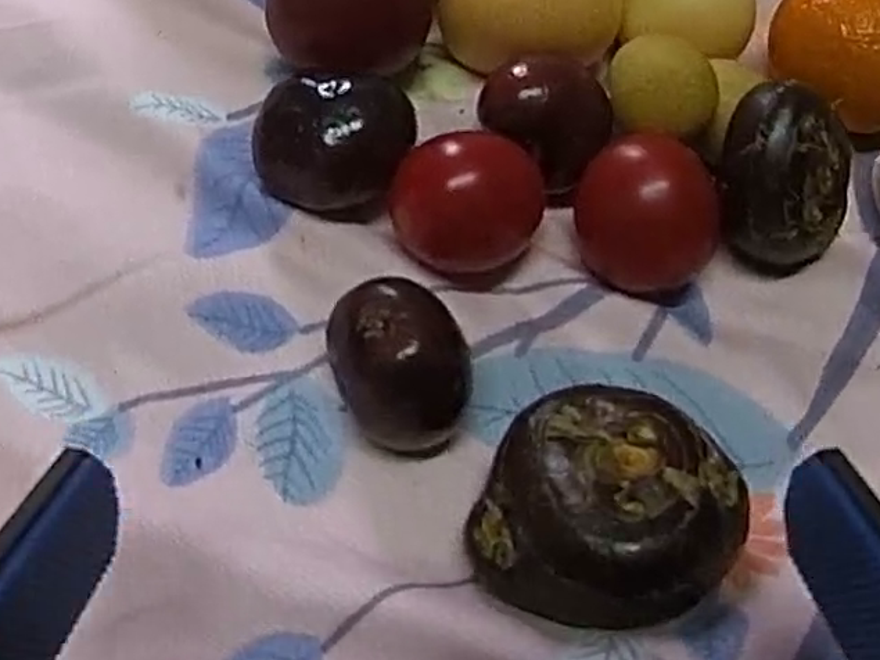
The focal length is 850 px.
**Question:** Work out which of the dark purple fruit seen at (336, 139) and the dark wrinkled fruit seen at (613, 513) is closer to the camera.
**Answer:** the dark wrinkled fruit

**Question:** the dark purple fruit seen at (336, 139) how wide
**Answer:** 3.5 centimeters

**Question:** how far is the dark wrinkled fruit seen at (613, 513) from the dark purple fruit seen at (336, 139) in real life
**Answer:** 9.4 centimeters

